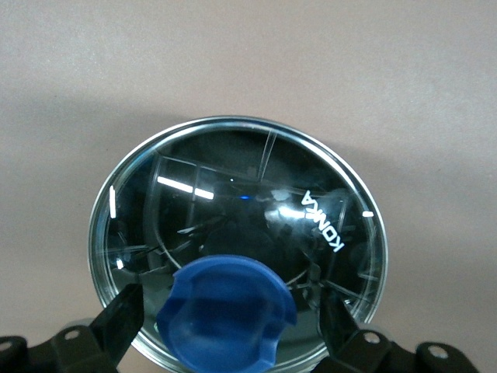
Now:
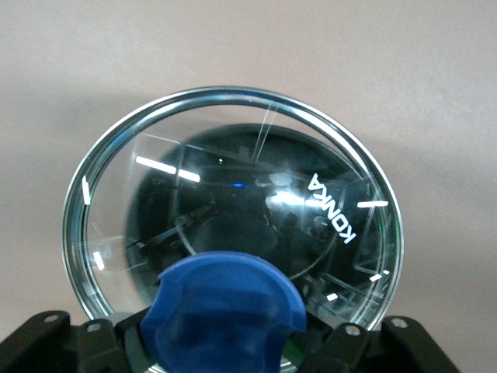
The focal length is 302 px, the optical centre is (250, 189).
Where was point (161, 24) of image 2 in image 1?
[130, 12]
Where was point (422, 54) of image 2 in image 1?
[411, 41]
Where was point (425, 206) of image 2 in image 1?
[418, 205]
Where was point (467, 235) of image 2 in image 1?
[462, 235]
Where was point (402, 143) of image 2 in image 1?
[392, 138]
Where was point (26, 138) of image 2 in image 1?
out of view
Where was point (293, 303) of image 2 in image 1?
moved
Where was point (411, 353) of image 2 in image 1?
on the gripper
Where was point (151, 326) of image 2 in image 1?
on the gripper
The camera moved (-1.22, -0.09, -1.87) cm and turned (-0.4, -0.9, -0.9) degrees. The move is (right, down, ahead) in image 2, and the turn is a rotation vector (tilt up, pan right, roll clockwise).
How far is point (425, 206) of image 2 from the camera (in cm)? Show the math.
Same point in image 1: (418, 205)
Lens distortion: small
With the camera's turn undone = (418, 205) rotated by (0.4, 0.9, 0.9) degrees = (424, 206)
Shift in x = 424 - 425 = -1 px, too small to triangulate
Depth: about 26.3 cm
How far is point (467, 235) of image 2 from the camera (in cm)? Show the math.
Same point in image 1: (462, 235)
Lens distortion: small
With the camera's turn undone = (462, 235) rotated by (0.4, 0.9, 0.9) degrees = (468, 237)
Shift in y = 237 - 235 = 2 px, too small to triangulate
Depth: about 26.7 cm
